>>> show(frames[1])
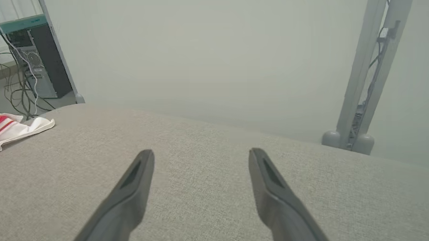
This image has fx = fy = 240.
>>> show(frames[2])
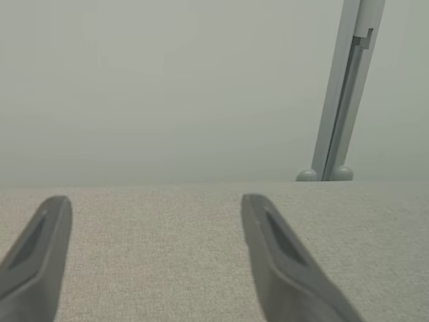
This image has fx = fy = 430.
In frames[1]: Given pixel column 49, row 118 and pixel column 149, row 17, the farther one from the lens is pixel column 149, row 17.
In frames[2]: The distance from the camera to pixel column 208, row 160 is 80 cm.
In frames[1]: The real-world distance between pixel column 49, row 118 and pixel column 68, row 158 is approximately 23 cm.
